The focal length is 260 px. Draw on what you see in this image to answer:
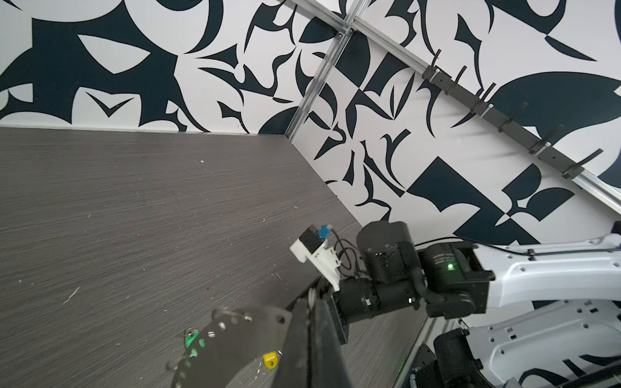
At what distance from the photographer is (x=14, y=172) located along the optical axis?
0.40m

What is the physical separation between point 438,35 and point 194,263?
79.5cm

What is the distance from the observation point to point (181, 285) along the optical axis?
419mm

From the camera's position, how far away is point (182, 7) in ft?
1.65

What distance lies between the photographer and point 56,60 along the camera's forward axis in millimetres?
441

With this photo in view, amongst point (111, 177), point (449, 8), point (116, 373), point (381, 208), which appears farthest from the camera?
point (381, 208)

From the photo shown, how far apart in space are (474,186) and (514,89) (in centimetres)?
23.8

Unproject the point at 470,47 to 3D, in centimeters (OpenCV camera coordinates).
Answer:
(41.4, -35.6, 63.5)

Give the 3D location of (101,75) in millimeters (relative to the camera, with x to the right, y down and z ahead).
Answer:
(-426, -227, 499)

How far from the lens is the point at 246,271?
0.50 meters

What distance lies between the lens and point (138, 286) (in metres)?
0.39

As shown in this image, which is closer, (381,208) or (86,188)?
(86,188)

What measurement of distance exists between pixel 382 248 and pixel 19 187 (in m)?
0.54

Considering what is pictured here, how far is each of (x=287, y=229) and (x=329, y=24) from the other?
619 mm

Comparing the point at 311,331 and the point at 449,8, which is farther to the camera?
the point at 449,8

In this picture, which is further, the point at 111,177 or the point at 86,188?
the point at 111,177

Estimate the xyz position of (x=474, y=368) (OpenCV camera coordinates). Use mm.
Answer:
(256, 253, 422)

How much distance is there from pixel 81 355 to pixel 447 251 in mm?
464

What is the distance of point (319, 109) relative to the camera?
94.5 centimetres

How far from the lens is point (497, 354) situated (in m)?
0.41

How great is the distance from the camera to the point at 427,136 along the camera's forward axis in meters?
0.73

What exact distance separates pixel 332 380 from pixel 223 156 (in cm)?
69.4

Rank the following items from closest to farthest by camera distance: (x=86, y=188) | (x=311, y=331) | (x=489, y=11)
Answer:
(x=311, y=331) → (x=86, y=188) → (x=489, y=11)
